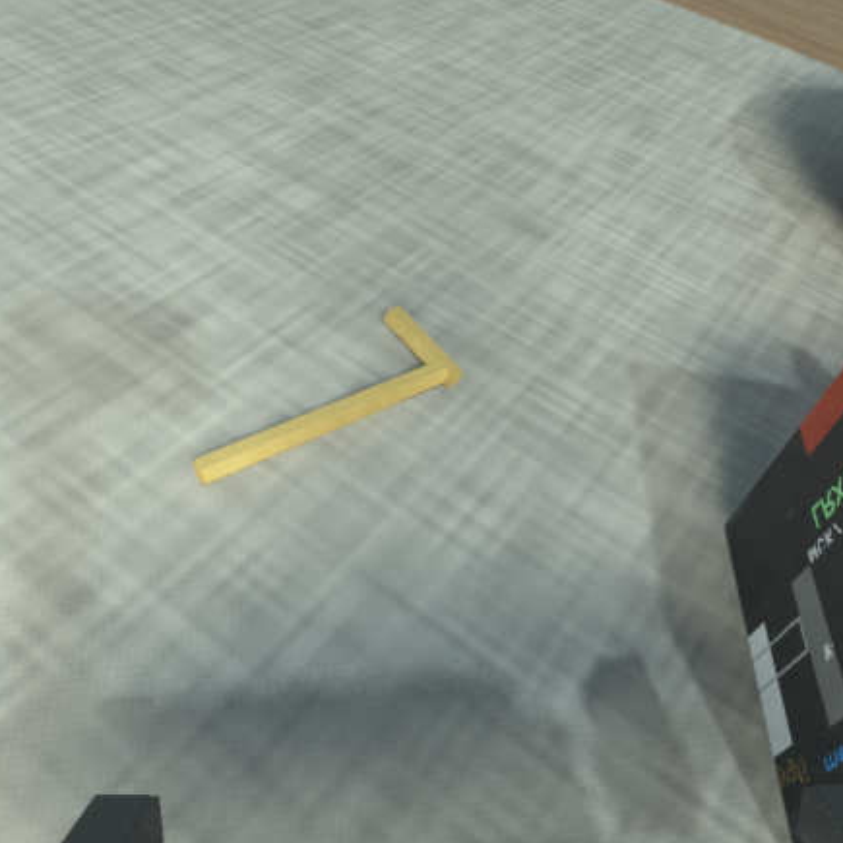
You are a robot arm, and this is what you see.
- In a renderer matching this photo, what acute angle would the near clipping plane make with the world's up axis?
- 47 deg
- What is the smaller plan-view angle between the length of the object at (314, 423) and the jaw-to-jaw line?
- 35 deg
